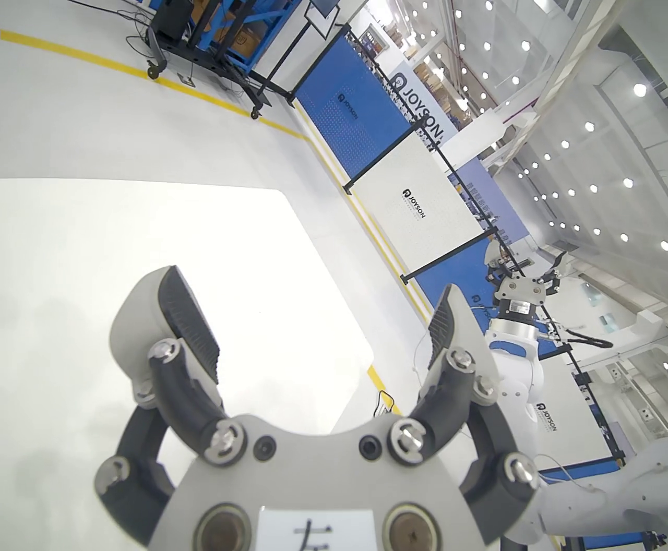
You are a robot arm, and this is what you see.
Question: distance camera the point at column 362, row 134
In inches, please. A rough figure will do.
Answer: 118 in

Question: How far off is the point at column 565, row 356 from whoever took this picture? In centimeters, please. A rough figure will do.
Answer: 258 cm

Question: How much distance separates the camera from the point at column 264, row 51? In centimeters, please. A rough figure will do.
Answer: 256 cm

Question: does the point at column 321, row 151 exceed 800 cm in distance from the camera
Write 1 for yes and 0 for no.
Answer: 0

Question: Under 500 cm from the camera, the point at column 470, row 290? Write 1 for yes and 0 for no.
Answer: 1

